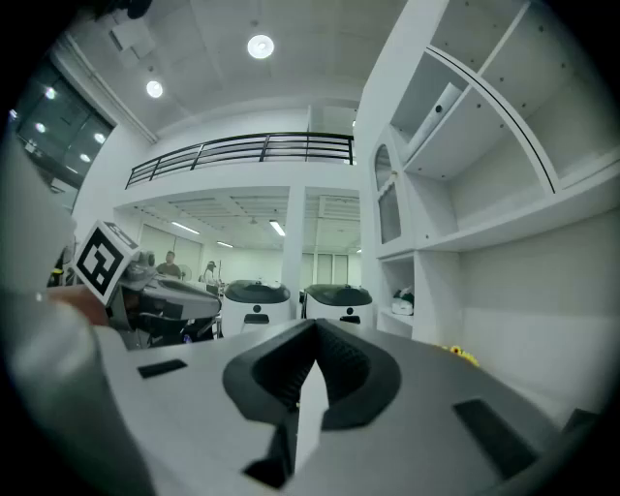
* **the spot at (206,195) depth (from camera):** 2.14 meters
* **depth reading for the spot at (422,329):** 0.38 meters
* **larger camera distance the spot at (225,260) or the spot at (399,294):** the spot at (225,260)
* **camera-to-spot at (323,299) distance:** 1.01 meters
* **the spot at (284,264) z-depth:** 1.73 meters
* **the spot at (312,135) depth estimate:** 2.31 meters
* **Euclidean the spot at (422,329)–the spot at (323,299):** 0.70 meters
